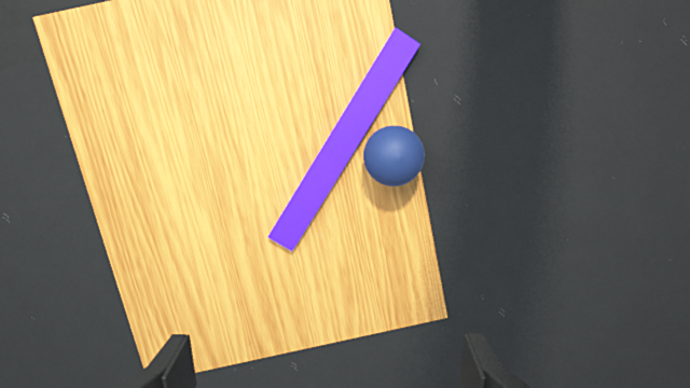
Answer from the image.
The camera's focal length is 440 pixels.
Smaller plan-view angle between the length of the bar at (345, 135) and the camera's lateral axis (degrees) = 58
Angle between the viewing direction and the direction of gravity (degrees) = 10
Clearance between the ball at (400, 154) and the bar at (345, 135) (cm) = 1.0
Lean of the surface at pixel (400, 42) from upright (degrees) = 90
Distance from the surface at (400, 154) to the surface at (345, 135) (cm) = 7.5
